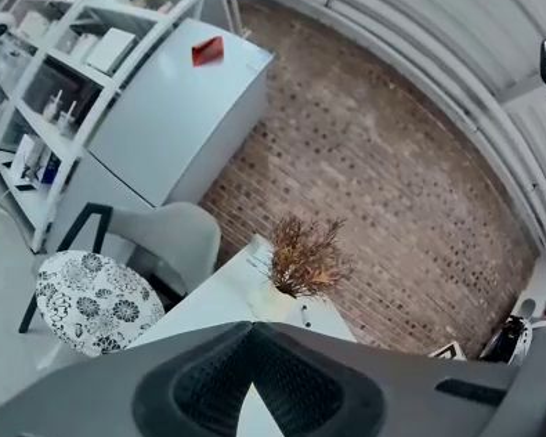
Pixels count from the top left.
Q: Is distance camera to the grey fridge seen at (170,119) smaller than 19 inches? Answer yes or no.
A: No.
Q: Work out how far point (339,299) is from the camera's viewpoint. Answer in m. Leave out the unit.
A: 1.486
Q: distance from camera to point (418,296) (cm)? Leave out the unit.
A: 150.7
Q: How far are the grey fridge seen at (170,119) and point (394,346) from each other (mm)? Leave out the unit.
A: 2241
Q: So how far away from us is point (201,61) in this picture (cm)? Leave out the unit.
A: 78.1
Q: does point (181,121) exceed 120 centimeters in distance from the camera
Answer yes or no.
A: No.
